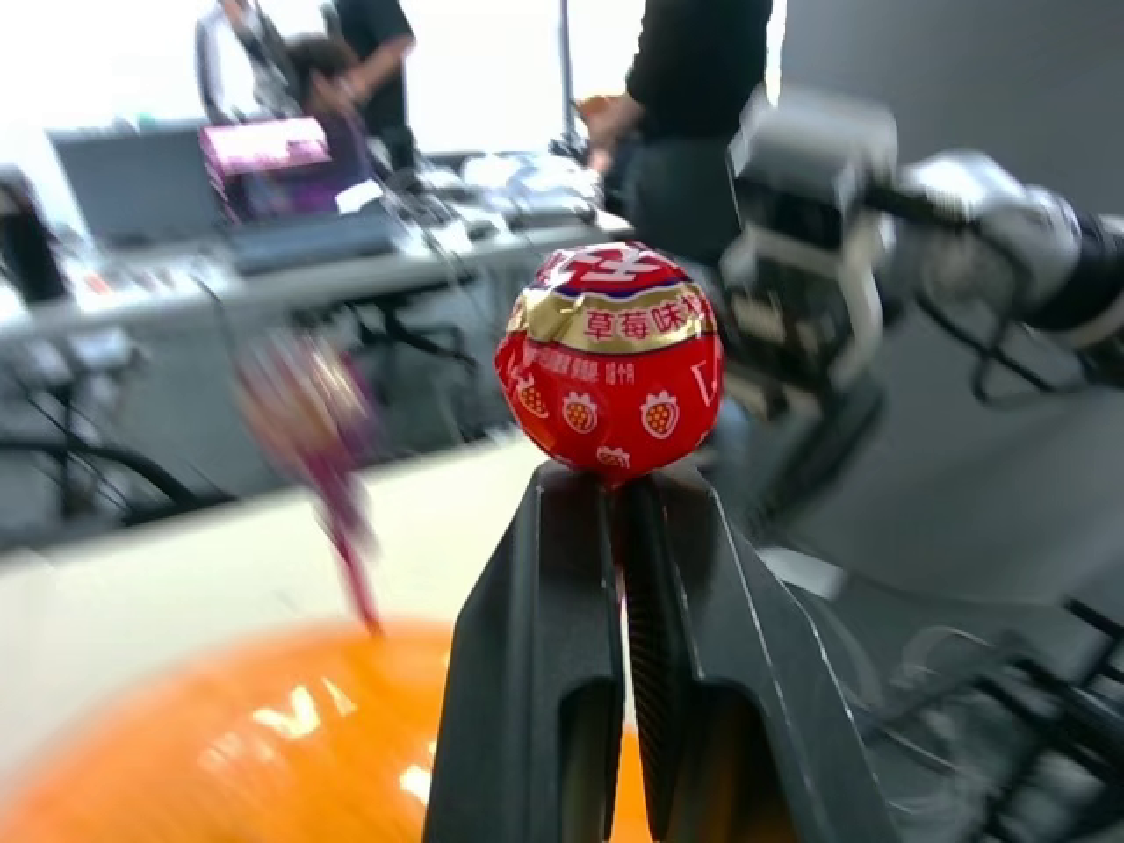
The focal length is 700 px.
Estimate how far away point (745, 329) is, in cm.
28.3
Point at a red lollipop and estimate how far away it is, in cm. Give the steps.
Pixel: (608, 364)
Endpoints: (569, 464), (662, 257)
Size in pixels = √((662 - 569)² + (464 - 257)²) = 227 px
Physical size ≈ 2.8 cm
Distance = focal length · physical size / size in pixels = 700 · 2.8 / 227 = 8.6 cm
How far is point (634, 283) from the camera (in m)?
0.083
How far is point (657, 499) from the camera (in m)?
0.080
